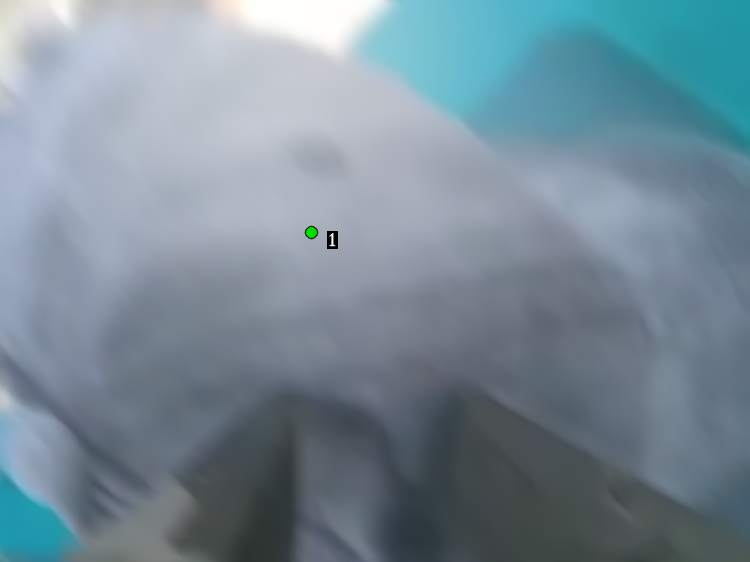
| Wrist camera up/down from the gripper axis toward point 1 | up |
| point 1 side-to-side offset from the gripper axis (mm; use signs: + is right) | -11 |
